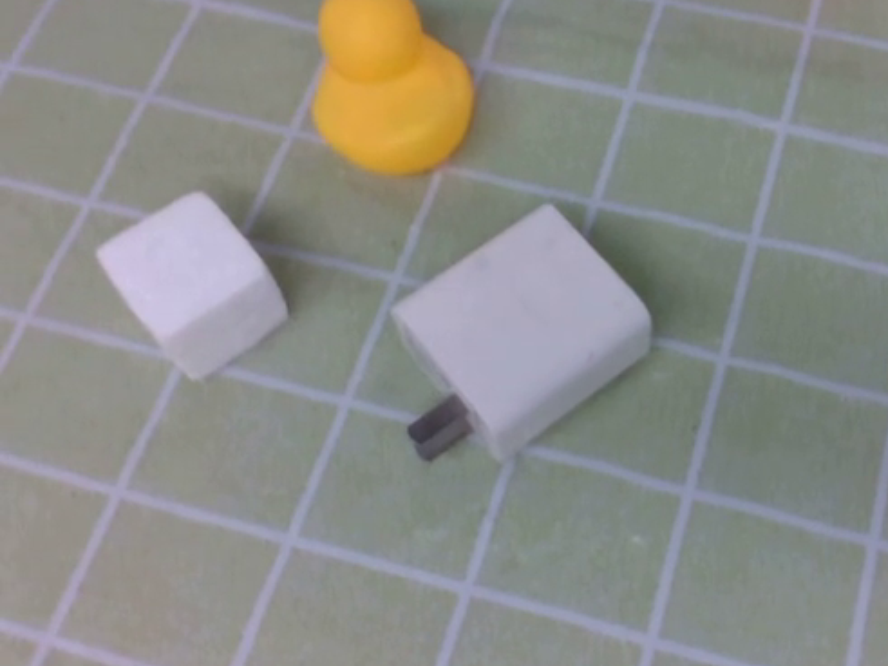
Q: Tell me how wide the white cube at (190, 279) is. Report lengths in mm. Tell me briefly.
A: 35 mm
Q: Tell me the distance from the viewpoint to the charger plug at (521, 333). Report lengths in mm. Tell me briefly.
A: Estimated at 285 mm.
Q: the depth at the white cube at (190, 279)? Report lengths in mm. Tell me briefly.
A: Close to 294 mm.
